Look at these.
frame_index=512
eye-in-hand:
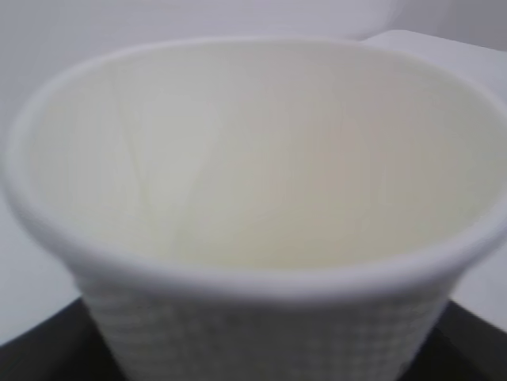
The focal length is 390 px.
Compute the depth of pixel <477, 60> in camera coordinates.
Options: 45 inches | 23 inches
23 inches
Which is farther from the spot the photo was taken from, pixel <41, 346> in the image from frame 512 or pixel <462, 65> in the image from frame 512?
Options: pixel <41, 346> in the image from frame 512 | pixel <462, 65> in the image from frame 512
pixel <462, 65> in the image from frame 512
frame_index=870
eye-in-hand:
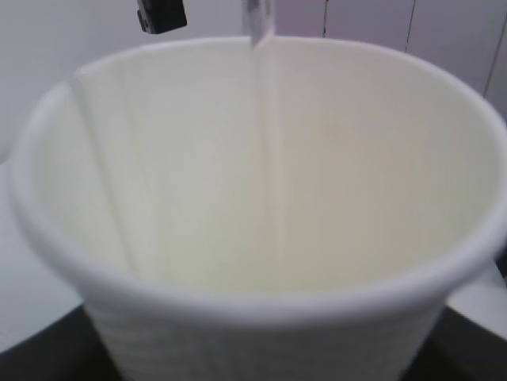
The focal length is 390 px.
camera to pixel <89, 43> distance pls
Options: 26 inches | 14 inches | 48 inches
26 inches
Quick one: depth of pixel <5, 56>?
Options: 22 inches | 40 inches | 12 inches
22 inches
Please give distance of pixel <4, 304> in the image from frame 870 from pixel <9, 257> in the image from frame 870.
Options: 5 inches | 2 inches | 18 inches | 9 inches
2 inches
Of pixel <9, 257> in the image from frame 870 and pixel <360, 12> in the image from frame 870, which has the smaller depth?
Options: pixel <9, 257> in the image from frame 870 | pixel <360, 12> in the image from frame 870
pixel <9, 257> in the image from frame 870
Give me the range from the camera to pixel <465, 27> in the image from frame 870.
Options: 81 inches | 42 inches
81 inches
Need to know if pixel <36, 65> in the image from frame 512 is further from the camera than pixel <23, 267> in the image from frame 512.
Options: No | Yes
Yes
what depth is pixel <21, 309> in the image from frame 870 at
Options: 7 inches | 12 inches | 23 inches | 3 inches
12 inches
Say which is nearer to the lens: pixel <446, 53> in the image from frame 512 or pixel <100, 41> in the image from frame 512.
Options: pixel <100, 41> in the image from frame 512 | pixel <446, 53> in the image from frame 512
pixel <100, 41> in the image from frame 512
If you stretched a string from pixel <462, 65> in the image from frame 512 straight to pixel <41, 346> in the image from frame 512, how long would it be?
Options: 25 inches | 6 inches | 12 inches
25 inches
